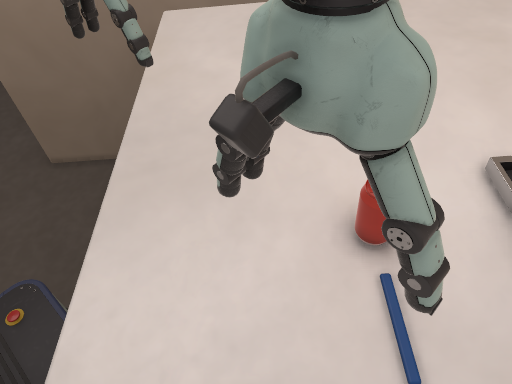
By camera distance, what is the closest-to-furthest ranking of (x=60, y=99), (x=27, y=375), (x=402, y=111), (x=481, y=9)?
(x=402, y=111), (x=27, y=375), (x=481, y=9), (x=60, y=99)

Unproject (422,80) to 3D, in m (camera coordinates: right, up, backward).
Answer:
(0.075, 0.050, -0.178)

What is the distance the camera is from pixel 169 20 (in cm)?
112.9

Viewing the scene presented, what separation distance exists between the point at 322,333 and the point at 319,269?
0.090 meters

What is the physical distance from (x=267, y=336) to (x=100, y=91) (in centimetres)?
142.0

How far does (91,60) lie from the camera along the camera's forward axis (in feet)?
4.954

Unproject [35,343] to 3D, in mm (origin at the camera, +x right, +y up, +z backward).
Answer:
(-562, -386, -1012)

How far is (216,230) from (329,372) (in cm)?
25.6

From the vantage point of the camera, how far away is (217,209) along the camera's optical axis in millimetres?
635

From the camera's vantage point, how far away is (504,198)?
1.956 ft

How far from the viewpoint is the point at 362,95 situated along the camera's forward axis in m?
0.184

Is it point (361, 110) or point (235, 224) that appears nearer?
point (361, 110)

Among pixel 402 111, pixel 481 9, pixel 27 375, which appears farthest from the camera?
pixel 481 9

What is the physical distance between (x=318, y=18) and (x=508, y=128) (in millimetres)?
685

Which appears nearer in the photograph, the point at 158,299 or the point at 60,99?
the point at 158,299

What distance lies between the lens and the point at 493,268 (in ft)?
1.729

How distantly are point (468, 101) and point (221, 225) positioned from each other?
0.544 m

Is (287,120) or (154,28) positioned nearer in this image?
(287,120)

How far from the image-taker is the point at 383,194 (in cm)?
22.7

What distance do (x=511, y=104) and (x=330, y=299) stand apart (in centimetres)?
55.1

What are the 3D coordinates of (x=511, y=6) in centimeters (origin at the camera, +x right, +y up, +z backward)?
(66.1, 48.0, -102.7)

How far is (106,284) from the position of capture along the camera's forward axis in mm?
556

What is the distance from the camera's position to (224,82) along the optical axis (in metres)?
0.887
